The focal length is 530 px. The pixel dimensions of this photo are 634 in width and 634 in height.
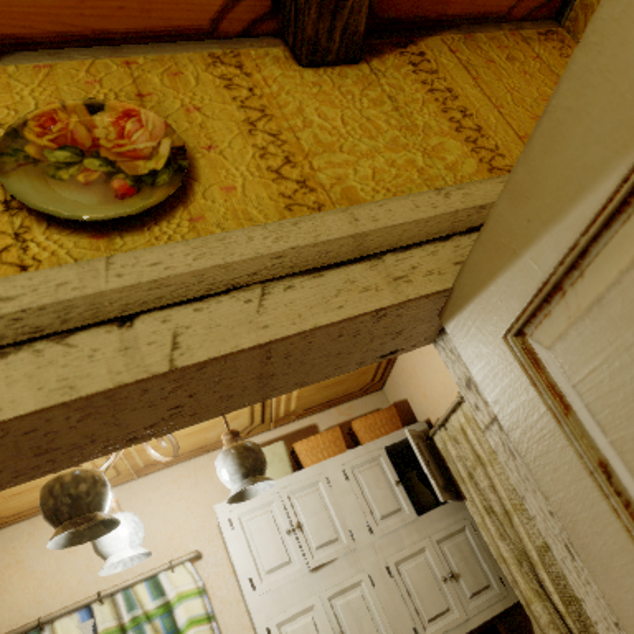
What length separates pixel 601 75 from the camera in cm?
55

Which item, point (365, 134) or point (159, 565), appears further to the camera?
point (159, 565)

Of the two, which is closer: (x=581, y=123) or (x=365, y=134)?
(x=581, y=123)

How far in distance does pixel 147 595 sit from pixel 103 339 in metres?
2.59

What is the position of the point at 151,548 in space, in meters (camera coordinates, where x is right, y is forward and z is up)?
(-0.91, 3.09, -1.33)

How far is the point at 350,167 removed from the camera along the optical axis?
1122 mm

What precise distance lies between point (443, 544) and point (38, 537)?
2.23 metres

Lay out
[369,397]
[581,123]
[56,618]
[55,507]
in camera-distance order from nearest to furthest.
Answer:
1. [581,123]
2. [55,507]
3. [56,618]
4. [369,397]

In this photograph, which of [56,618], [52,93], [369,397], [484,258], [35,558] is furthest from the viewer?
[369,397]

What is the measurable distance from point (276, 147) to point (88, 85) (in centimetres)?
38

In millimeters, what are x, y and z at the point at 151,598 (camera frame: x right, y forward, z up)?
(-856, 2873, -1505)

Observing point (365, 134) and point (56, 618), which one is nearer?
point (365, 134)

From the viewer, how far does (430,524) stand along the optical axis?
9.19 feet

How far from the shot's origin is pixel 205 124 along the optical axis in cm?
114

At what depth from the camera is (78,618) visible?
285 centimetres

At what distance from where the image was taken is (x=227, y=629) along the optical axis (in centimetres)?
288

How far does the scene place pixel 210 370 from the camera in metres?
0.84

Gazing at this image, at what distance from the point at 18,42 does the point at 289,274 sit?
0.75 meters

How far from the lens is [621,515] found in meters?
0.68

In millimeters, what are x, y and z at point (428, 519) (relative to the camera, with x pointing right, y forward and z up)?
(632, 2817, -1134)

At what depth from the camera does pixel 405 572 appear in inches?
104

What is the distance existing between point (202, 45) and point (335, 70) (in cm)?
30

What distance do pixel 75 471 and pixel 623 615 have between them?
1.59 meters
